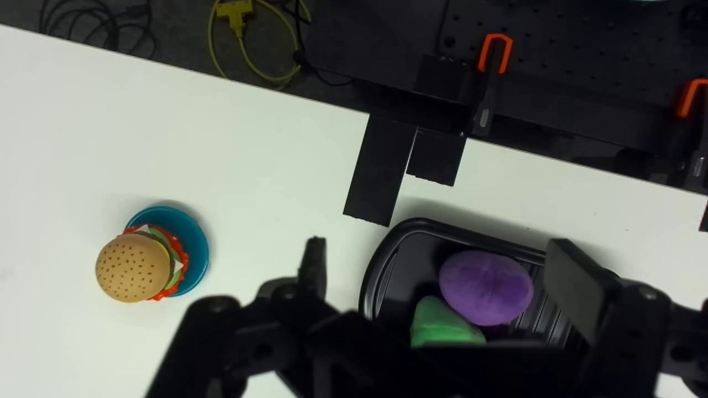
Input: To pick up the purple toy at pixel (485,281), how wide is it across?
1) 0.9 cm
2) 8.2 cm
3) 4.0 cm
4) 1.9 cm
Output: 2
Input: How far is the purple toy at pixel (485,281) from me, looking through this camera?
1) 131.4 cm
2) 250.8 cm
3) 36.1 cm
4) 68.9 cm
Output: 3
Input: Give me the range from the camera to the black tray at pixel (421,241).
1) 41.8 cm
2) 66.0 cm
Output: 1
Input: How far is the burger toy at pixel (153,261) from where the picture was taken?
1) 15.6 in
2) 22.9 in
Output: 1
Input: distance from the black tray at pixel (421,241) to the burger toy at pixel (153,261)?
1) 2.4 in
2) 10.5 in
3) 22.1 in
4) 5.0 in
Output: 2
